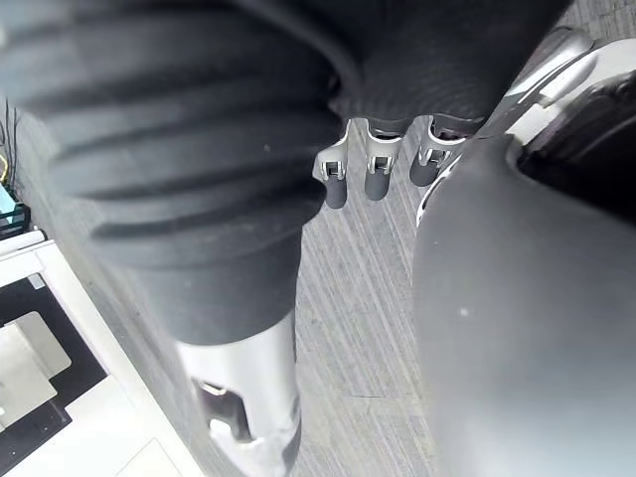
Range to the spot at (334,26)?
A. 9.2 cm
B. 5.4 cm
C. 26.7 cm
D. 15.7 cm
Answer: B
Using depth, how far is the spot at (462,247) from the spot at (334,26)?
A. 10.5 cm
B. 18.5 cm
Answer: A
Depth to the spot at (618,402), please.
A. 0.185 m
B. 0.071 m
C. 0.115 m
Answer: B
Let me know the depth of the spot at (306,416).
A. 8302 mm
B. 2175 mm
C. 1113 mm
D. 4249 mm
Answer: C
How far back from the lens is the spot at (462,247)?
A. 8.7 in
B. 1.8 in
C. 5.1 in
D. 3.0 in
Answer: C
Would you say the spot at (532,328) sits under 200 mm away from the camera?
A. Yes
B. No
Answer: A
